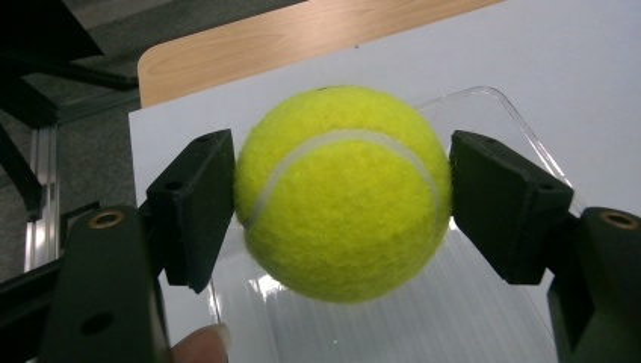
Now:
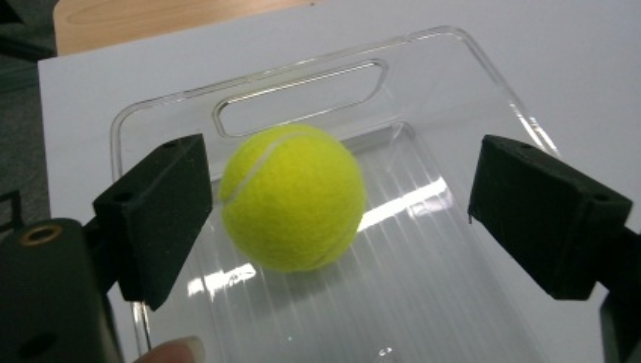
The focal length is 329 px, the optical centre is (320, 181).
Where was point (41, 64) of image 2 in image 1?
[131, 115]
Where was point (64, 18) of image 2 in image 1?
[145, 71]
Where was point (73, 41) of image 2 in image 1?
[153, 90]
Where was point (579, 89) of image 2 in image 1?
[633, 121]
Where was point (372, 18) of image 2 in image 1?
[414, 58]
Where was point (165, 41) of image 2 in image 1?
[228, 90]
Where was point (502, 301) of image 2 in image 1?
[542, 341]
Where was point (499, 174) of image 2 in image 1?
on the gripper
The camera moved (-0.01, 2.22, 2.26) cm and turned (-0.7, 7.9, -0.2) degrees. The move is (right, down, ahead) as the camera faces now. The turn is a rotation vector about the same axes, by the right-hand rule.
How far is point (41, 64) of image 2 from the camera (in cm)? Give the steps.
Match in image 1: (131, 115)
Lens distortion: small
Without the rotation = (131, 115) rotated by (0.7, -7.9, 0.2) degrees = (65, 103)
Disparity in y = 103 - 64 = 39 px
Pixels from centre = 103 - 181 = -78 px
Depth = (focal length · move down - pixels from centre · move ahead) / disparity = (329 · 2.22 - (-78) · 2.26) / 39 = (730.38 - (-176.28)) / 39 = 906.66 / 39 = 23.2 cm
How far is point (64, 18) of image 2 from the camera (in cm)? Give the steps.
Match in image 1: (145, 71)
Lens distortion: small
Without the rotation = (145, 71) rotated by (0.7, -7.9, 0.2) degrees = (81, 56)
Disparity in y = 56 - 18 = 38 px
Pixels from centre = 56 - 181 = -125 px
Depth = (focal length · move down - pixels from centre · move ahead) / disparity = (329 · 2.22 - (-125) · 2.26) / 38 = (730.38 - (-282.5)) / 38 = 1012.88 / 38 = 26.7 cm
